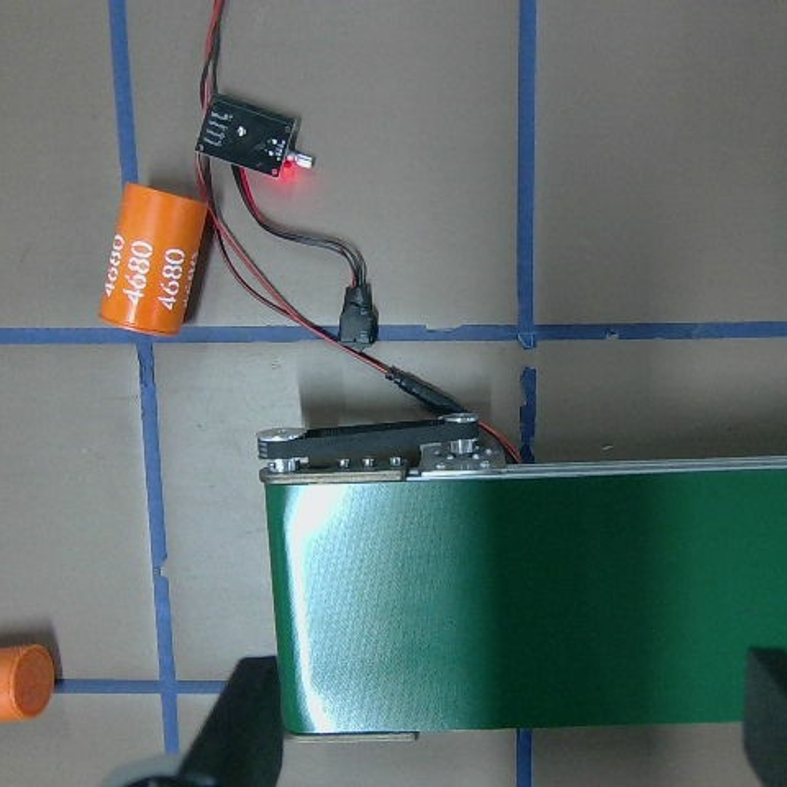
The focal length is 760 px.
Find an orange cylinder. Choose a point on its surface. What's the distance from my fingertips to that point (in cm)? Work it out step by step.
Where the fingertips would meet: at (506, 669), depth: about 16.0 cm
Orange cylinder: at (153, 258), depth: about 42.7 cm
Forward = object depth - fingertip depth = 42.7 - 16.0 = 26.7 cm
Right of the fingertips: about -17.8 cm
Down from the fingertips: about -13.5 cm
Straight-line distance = sqrt(forward^2 + right^2 + down^2) = sqrt(26.7^2 + (-17.8)^2 + (-13.5)^2) = 34.8 cm
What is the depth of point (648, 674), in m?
0.425
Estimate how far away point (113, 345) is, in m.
0.478
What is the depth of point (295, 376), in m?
0.479
